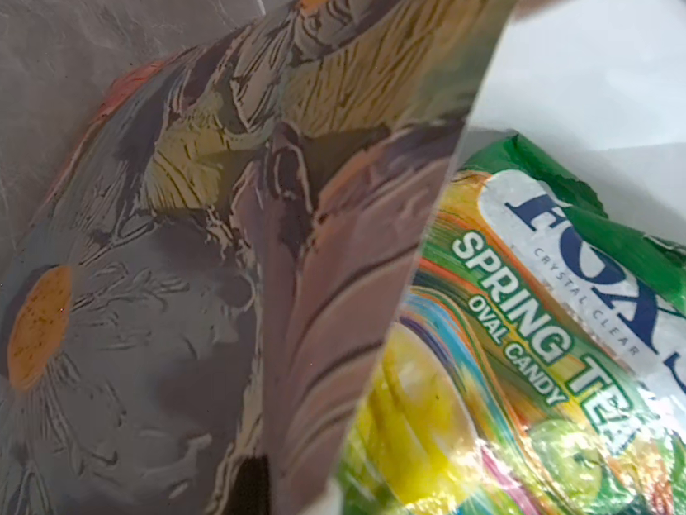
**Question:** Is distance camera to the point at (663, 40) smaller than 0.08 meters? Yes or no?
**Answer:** no

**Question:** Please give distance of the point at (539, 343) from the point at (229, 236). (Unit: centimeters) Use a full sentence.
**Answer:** The 3D distance between the point at (539, 343) and the point at (229, 236) comes to 11.2 centimeters.

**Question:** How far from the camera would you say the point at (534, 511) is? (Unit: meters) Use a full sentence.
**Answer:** From the lens, the point at (534, 511) is about 0.188 meters away.

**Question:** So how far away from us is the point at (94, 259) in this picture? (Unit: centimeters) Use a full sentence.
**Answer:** Looking through the camera, the point at (94, 259) is about 16.2 centimeters away.

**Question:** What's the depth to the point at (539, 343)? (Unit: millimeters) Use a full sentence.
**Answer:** The camera is separated from the point at (539, 343) by 191 millimeters.

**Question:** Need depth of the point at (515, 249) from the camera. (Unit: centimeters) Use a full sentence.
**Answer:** The distance from the camera to the point at (515, 249) is 19.4 centimeters.

